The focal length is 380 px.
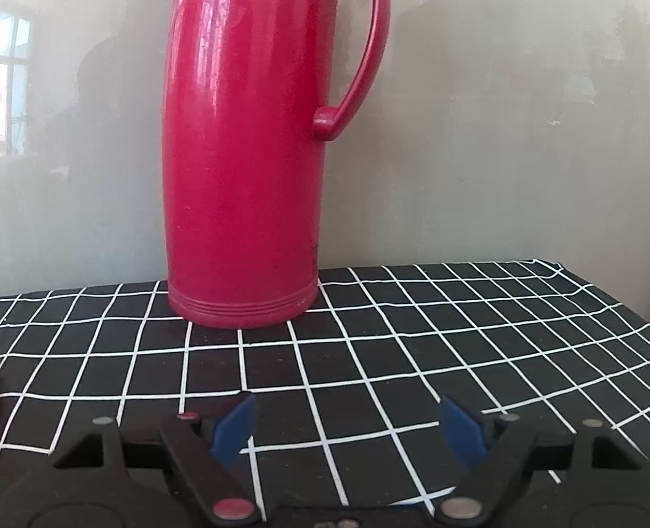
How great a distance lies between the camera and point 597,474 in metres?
0.052

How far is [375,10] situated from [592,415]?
1.020 feet

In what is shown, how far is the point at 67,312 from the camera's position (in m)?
0.284

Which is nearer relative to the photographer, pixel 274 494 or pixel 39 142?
pixel 274 494

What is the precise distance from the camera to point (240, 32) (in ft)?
0.718

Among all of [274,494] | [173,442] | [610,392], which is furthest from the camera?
[610,392]

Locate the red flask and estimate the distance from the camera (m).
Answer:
[250, 151], 0.251 m

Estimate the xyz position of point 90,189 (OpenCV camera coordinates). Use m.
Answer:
(-0.233, -0.079, 0.329)

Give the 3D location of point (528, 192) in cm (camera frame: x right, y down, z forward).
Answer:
(26.7, -10.2, 45.9)

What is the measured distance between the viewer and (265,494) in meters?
0.154

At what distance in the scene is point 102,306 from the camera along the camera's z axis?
297mm

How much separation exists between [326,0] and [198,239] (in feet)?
0.646

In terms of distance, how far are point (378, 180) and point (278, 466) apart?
311mm

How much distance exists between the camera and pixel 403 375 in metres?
0.245

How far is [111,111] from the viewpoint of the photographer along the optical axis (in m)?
0.310

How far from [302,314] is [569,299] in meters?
0.299

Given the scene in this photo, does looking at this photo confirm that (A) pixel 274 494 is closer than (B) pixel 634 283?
Yes

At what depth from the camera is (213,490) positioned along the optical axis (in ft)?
0.188
